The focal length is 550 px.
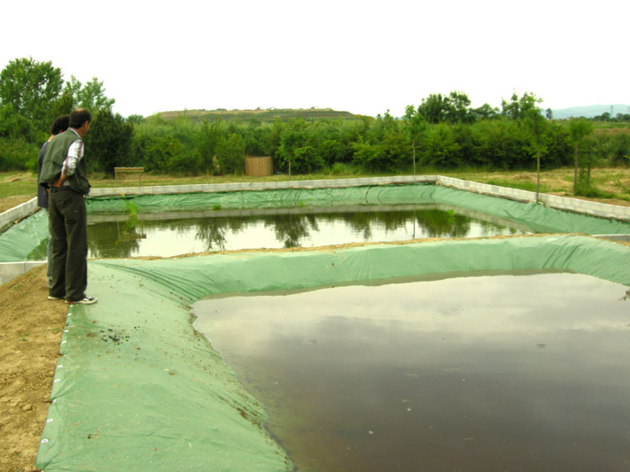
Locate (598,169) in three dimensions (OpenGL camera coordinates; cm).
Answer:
(1144, 268, -2237)

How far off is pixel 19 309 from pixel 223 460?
2.66 meters

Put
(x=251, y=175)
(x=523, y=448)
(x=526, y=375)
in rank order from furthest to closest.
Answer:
(x=251, y=175), (x=526, y=375), (x=523, y=448)

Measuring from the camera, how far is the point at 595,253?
7.94 meters

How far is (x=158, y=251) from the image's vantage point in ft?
31.7

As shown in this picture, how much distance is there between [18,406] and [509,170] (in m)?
22.4

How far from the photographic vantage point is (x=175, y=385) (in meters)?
3.62

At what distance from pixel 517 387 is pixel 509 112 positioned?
31856 millimetres

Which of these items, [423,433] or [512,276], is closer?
[423,433]

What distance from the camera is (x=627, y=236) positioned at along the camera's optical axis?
8.78m

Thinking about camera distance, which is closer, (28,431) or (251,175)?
(28,431)

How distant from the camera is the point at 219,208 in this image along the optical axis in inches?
615

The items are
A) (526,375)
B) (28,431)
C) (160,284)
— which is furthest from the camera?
(160,284)

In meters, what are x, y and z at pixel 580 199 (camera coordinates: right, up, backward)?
(5.84, 0.80, -12.18)

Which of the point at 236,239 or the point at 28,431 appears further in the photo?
the point at 236,239

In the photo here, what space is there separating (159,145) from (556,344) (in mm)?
20282

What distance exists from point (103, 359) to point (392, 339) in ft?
8.74

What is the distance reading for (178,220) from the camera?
1390 centimetres

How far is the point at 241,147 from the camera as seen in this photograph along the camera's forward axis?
2297 centimetres

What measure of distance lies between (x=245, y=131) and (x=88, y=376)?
75.1ft

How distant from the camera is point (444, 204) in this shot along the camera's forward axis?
16.2 m

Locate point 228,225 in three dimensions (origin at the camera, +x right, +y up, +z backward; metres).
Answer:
(-2.01, 0.25, -12.82)

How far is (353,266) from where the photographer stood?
7597mm
